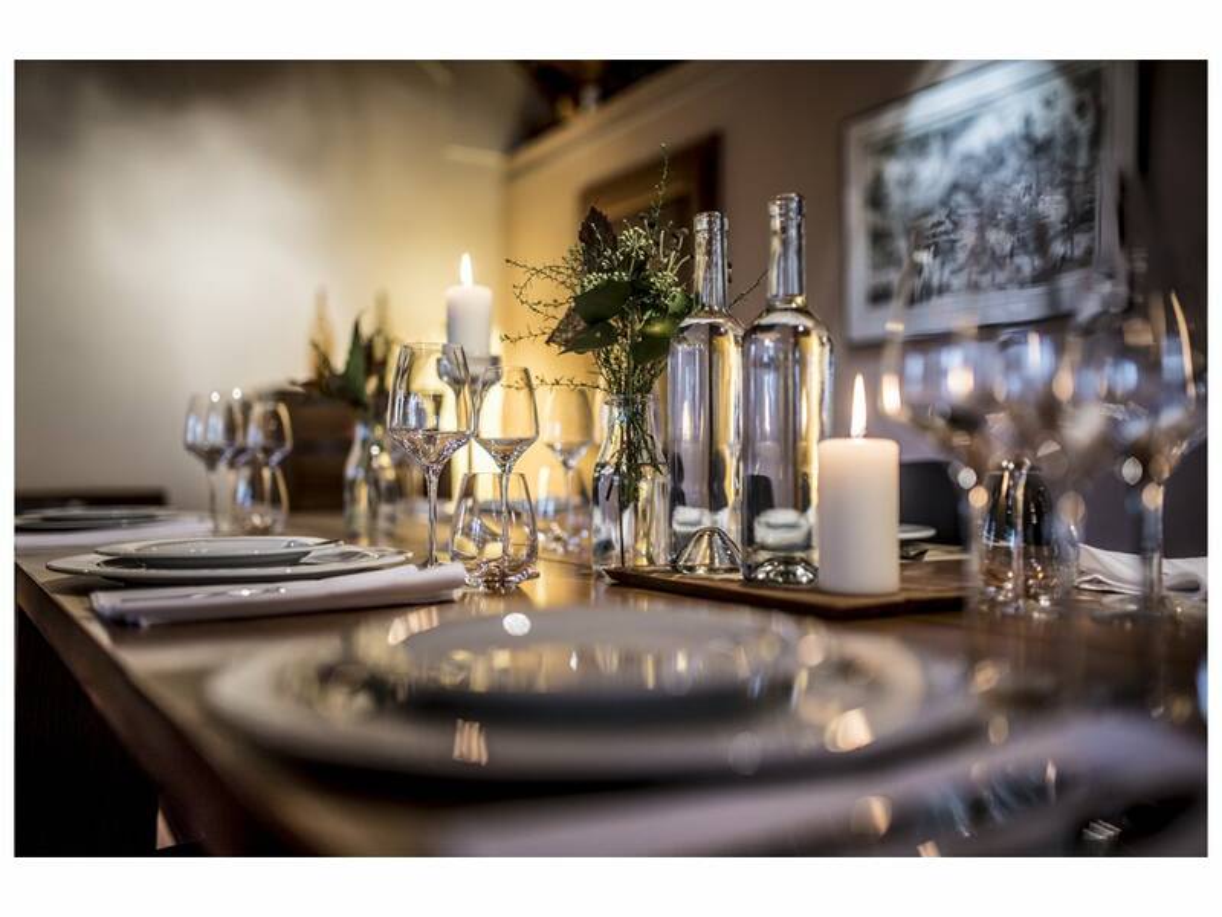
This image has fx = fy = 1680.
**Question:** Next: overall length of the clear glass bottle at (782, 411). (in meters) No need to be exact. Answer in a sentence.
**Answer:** The longest visible dimension of the clear glass bottle at (782, 411) is 0.3 meters.

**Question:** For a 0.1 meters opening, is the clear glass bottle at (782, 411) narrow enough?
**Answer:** yes

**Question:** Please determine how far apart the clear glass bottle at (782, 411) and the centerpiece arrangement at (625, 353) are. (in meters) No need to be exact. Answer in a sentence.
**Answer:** A straight line from the clear glass bottle at (782, 411) to the centerpiece arrangement at (625, 353) would be 0.2 meters long.

